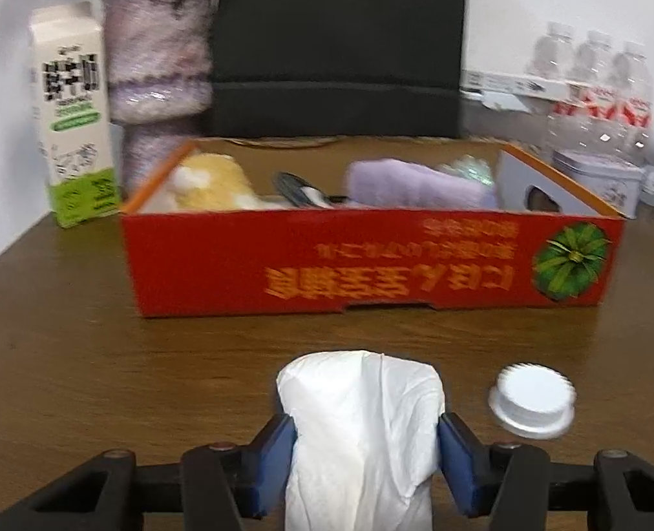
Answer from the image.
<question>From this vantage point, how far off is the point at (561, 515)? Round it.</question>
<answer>0.16 metres, roughly.</answer>
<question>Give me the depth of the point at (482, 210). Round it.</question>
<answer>It's 0.28 metres away.</answer>
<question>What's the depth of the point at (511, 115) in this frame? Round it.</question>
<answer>Its depth is about 0.49 metres.</answer>
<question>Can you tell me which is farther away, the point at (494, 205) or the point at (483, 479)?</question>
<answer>The point at (494, 205).</answer>
